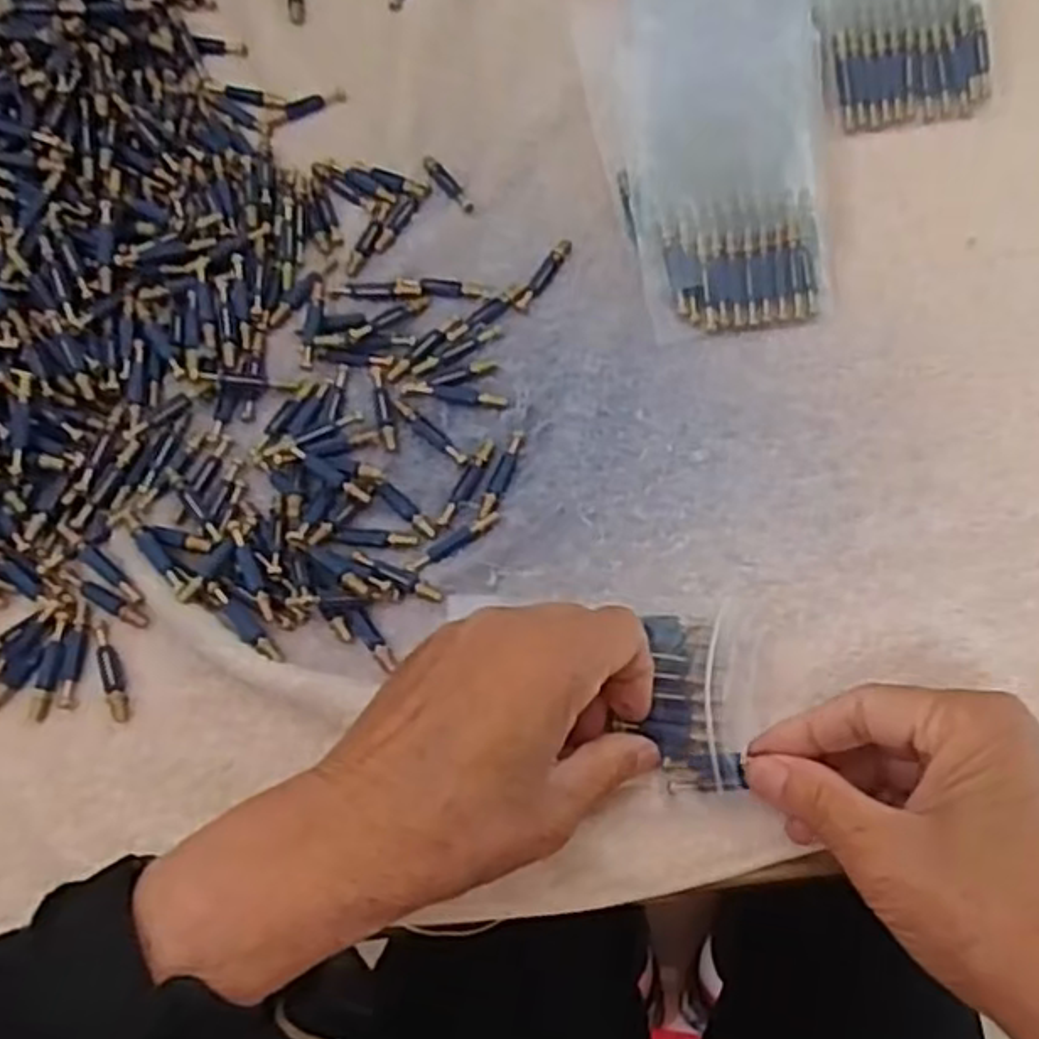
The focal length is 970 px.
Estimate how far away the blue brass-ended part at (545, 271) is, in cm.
41.4
